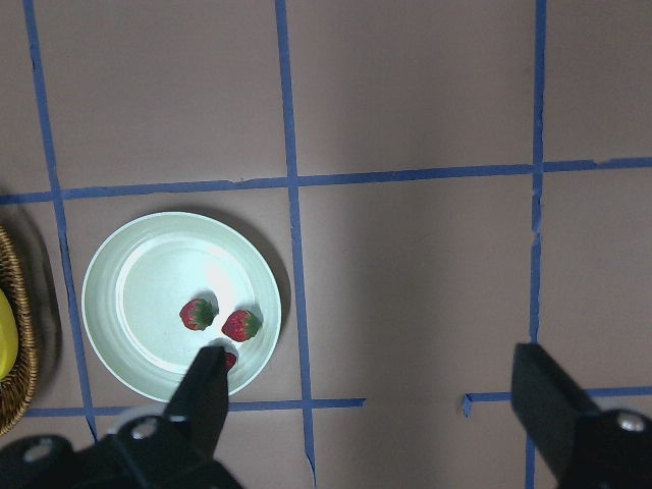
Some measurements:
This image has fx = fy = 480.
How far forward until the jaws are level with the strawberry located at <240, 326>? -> About 0.286 meters
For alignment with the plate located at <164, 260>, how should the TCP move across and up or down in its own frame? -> 0.188 meters left; 0.045 meters down
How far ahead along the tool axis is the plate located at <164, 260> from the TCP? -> About 0.311 meters
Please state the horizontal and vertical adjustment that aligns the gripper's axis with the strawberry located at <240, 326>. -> 0.108 meters left; 0.104 meters down
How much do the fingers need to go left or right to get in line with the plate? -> 0.188 meters left
